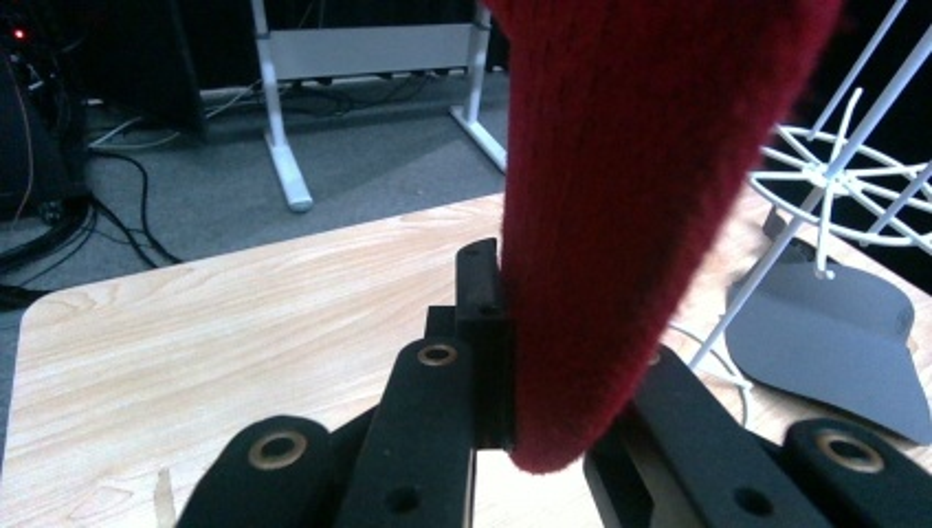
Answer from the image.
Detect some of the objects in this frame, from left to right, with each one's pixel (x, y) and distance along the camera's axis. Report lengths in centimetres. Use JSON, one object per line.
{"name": "black cable", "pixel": [12, 298], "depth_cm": 105.1}
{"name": "black cable", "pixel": [71, 223], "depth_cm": 125.5}
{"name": "white metal stand", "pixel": [308, 53], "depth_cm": 152.3}
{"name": "black cable", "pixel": [341, 104], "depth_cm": 196.1}
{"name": "white cable", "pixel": [746, 388], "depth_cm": 38.4}

